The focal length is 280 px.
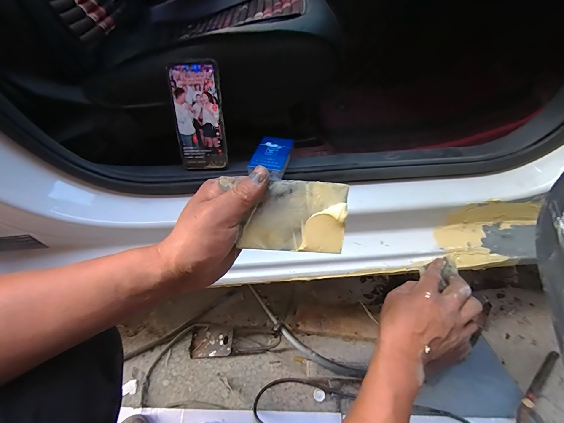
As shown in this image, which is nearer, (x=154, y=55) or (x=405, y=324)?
(x=405, y=324)

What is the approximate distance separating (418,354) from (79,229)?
0.526m

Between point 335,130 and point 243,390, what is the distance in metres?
0.643

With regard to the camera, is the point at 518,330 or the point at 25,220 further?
the point at 518,330

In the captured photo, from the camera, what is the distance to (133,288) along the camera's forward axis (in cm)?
25.5

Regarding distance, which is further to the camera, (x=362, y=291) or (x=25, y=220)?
(x=362, y=291)

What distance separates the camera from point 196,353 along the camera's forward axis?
641 millimetres

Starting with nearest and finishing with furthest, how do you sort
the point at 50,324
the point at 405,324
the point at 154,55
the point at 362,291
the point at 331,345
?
the point at 50,324
the point at 405,324
the point at 154,55
the point at 331,345
the point at 362,291

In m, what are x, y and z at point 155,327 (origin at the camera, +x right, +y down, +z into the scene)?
(-0.314, 0.290, 0.688)

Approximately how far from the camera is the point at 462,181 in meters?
0.468

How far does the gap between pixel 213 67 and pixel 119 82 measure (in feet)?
0.571

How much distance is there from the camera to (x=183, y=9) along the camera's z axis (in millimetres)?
685

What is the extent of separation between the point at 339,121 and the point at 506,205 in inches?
16.79

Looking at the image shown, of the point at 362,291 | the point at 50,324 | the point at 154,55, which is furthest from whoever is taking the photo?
the point at 362,291

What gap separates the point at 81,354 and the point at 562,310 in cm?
48.2

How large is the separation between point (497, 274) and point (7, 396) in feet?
3.261

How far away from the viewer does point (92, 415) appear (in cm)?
30.4

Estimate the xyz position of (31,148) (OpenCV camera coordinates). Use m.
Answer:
(-0.355, -0.089, 0.392)

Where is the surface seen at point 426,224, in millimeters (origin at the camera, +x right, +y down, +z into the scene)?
(253, 23, 483)

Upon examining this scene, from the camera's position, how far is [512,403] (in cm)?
58.0

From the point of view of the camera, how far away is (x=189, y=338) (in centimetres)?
66.4

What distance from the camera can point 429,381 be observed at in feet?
1.950

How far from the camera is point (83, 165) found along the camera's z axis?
16.77 inches
